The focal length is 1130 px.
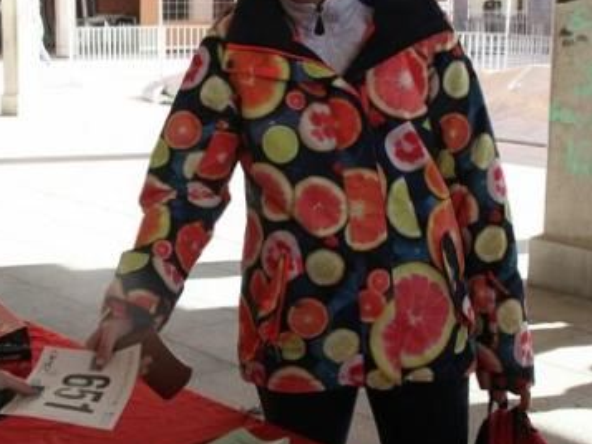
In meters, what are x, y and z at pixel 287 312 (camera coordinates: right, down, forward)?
(-0.02, 0.17, 2.09)

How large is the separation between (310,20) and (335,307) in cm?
53

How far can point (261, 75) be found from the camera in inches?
80.5

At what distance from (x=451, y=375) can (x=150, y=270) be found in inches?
23.2

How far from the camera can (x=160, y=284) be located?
6.82ft

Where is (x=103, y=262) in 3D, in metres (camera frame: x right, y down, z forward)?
(-1.13, 0.24, 6.56)

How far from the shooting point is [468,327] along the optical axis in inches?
85.5

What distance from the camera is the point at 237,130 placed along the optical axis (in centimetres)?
213

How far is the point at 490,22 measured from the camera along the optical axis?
1261 inches

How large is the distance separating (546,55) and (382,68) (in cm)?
2345

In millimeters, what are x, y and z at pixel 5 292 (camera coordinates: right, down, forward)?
(-1523, 370, 5828)

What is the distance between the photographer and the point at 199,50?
218 centimetres

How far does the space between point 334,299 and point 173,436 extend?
15.8 inches

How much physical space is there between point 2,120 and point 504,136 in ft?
20.7

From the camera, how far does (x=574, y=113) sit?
590cm

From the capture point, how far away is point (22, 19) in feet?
46.4

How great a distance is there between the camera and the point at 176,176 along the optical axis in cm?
212

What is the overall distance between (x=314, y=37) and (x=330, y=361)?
0.60 m
